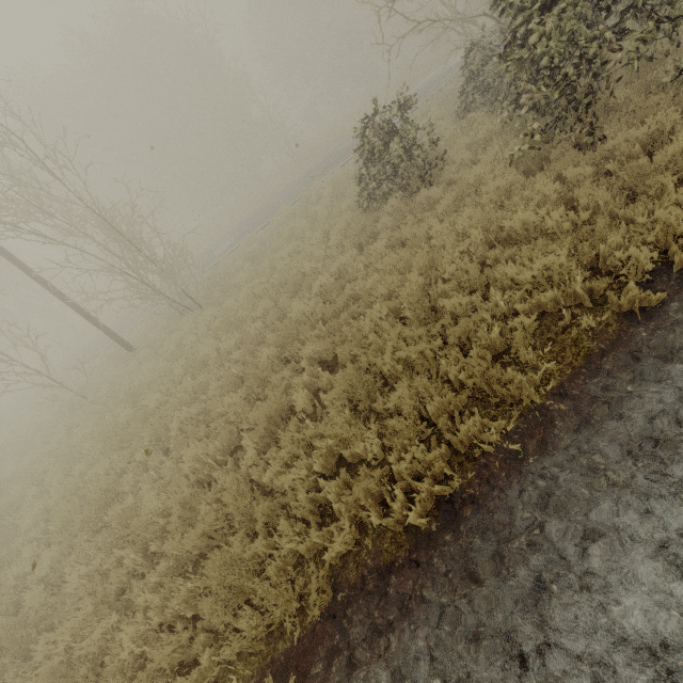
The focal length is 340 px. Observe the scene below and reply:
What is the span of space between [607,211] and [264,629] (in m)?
6.95

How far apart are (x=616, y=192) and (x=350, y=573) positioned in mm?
6354

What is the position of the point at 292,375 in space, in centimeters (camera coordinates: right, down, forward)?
(-98, 68, 689)

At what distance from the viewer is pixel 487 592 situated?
3021mm

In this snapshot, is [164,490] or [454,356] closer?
[454,356]

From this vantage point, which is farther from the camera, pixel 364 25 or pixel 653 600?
pixel 364 25

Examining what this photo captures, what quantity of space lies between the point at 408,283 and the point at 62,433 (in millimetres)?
12982

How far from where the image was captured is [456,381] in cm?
456

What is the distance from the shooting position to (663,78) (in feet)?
20.0

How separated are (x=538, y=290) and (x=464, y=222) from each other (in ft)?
7.46

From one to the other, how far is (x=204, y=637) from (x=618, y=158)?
8974mm

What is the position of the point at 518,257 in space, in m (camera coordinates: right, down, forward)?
(2.64, -1.25, 5.11)

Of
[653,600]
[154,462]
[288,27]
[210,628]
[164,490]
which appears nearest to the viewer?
[653,600]

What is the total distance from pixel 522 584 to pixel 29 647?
296 inches

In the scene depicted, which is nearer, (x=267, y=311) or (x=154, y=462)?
(x=154, y=462)

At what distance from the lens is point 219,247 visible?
837 inches

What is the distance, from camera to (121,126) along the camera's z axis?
107 feet

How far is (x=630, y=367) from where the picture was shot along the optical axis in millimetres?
3619

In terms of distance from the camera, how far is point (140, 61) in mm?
28156

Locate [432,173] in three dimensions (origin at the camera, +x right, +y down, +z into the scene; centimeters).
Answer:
(253, -466, 947)

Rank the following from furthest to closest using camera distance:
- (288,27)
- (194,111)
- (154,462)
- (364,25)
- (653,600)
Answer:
1. (288,27)
2. (364,25)
3. (194,111)
4. (154,462)
5. (653,600)

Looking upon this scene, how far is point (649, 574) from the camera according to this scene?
8.61 feet
